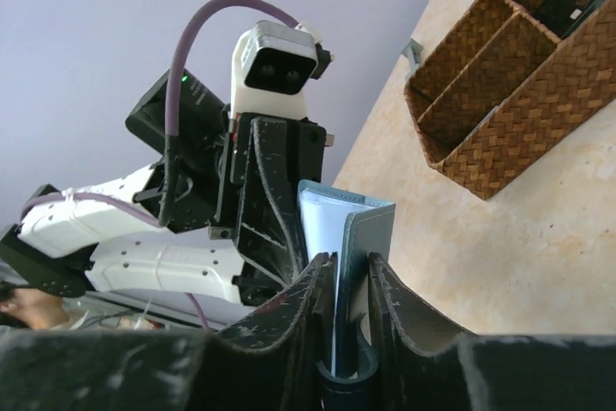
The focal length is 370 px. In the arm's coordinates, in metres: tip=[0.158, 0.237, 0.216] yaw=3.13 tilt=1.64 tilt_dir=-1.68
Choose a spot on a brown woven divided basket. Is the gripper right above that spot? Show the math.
Brown woven divided basket: at (476, 106)
Going straight down, the gripper lands at: (614, 380)
Offset right in the image ≈ 0.014 m (as if seen from straight overhead; perspective puts the point's pixel left of the landing spot)
Offset up in the image ≈ 0.288 m
Image right, in the arm's axes = (cos(yaw), sin(yaw)) = (cos(3.13), sin(3.13)) = (-1.000, 0.012)
Image up, in the arm's axes = (-sin(yaw), cos(yaw)) = (-0.012, -1.000)
Move = offset right × image right + offset up × image up = 0.014 × (-1.000, 0.012) + 0.288 × (-0.012, -1.000) = (-0.017, -0.288) m
Target = tip + move = (0.158, 0.237) + (-0.017, -0.288) = (0.141, -0.051) m
Distance to move = √((-0.017)² + (-0.288)²) = 0.289 m
Lined up (within 0.02 m)? 0.289 ≥ 0.02, so no
